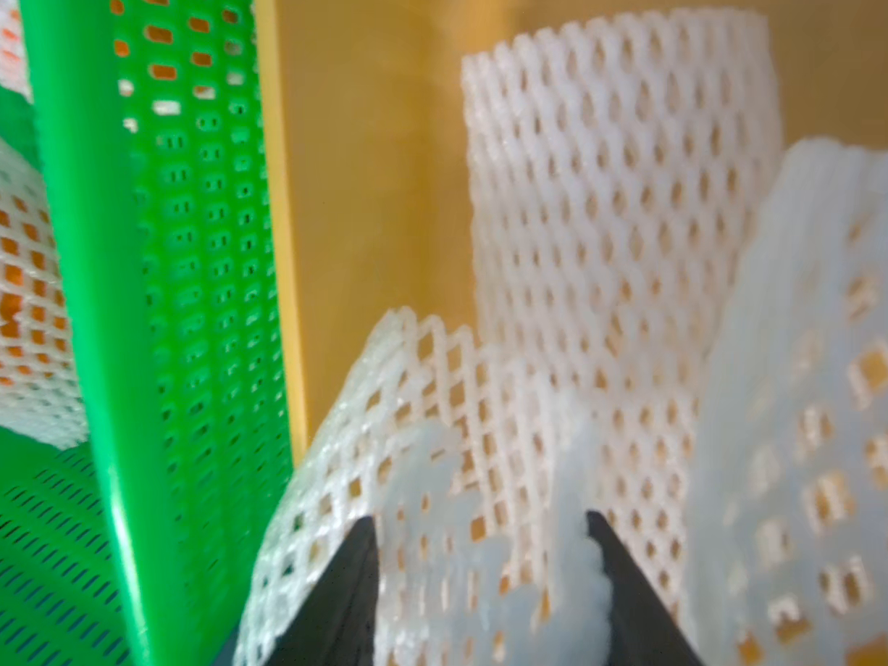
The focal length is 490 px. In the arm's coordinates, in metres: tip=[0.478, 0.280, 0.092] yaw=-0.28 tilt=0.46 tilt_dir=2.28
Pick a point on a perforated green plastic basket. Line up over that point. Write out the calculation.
Perforated green plastic basket: at (49, 576)
Spot straight below the gripper: (470, 553)
Gap right in the picture ~ -0.203 m
Gap up in the picture ~ -0.095 m
Picture right, in the arm's axes = (cos(yaw), sin(yaw)) = (cos(-0.28), sin(-0.28)) = (0.961, -0.276)
Picture up, in the arm's axes = (-sin(yaw), cos(yaw)) = (0.276, 0.961)
Move = gap right * picture right + gap up * picture up = -0.203 * (0.961, -0.276) + (-0.095) * (0.276, 0.961) = (-0.221, -0.035) m
Goal = tip + move = (0.478, 0.280) + (-0.221, -0.035) = (0.257, 0.245) m
Length of the move = sqrt((-0.221)**2 + (-0.035)**2) = 0.224 m
Lined up before moving (within 0.02 m)? 0.224 >= 0.02, so no
